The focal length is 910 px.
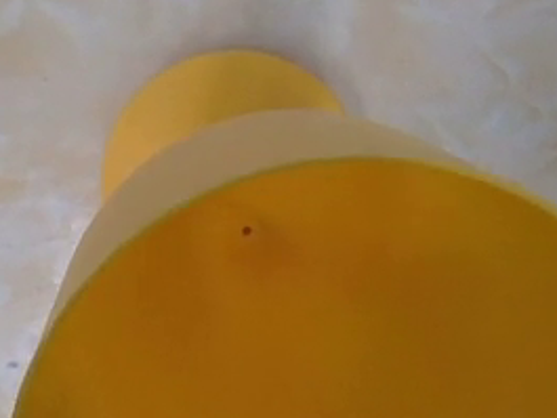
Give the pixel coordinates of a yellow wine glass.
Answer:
(383, 351)

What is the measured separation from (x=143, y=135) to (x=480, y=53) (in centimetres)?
9.9

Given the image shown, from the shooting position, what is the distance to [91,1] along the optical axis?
269 mm

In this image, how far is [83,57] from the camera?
270mm

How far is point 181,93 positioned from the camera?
0.263 metres

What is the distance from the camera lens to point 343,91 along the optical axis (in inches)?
10.87

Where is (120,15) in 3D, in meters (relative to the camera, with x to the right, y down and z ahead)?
(-0.047, -0.056, 0.270)

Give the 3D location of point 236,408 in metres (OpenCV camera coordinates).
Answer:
(-0.008, 0.037, 0.168)

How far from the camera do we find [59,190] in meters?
0.273

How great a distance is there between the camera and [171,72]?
26.9 centimetres

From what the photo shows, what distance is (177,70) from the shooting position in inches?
10.54

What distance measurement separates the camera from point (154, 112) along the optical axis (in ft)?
0.866
